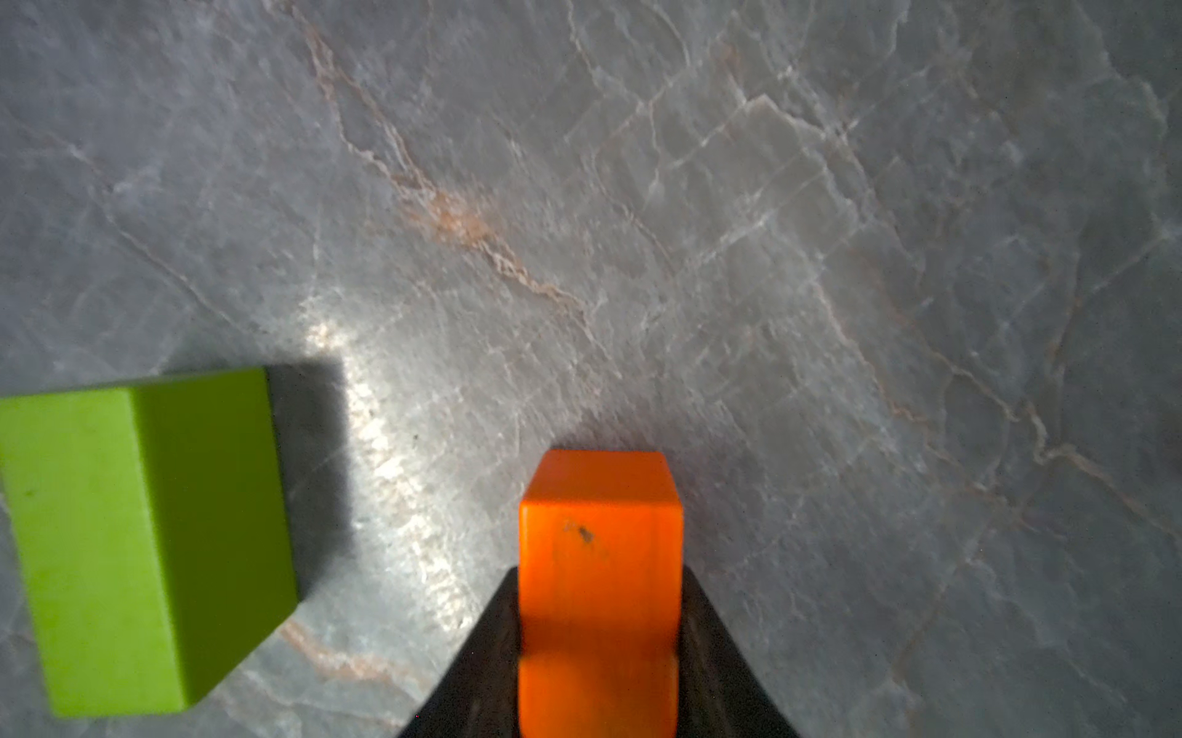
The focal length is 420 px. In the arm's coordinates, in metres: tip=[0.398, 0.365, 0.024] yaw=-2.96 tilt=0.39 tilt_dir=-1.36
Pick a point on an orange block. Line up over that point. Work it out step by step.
Orange block: at (597, 530)
Spot straight below the gripper: (594, 596)
Offset right in the image ~ 0.001 m
Offset up in the image ~ 0.023 m
Image right, in the arm's axes = (cos(yaw), sin(yaw)) = (cos(-2.96), sin(-2.96)) = (-0.984, -0.181)
Image up, in the arm's axes = (-sin(yaw), cos(yaw)) = (0.181, -0.984)
Move = offset right * image right + offset up * image up = 0.001 * (-0.984, -0.181) + 0.023 * (0.181, -0.984) = (0.003, -0.023) m
New position = tip + move = (0.398, 0.365) + (0.003, -0.023) = (0.401, 0.342) m
Distance to move = sqrt(0.003**2 + (-0.023)**2) = 0.023 m
Lined up before the move (within 0.02 m)? 0.023 >= 0.02, so no
